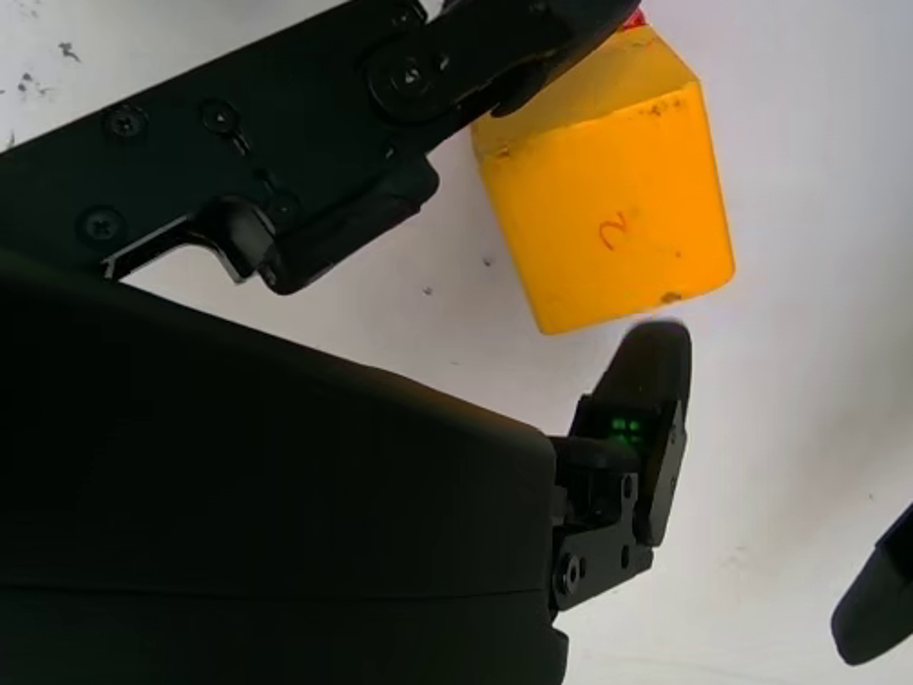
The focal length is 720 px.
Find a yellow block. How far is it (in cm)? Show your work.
Pixel: (611, 183)
Endpoints: (496, 217), (713, 145)
Size in the image = sqrt((713 - 496)**2 + (217 - 145)**2) = 229 px
Real size ~ 4.7 cm
Distance from the camera = focal length * real size / size in the image = 720 * 4.7 / 229 = 14.8 cm
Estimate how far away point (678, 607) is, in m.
0.396
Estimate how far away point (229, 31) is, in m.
0.223
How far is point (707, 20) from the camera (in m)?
0.226
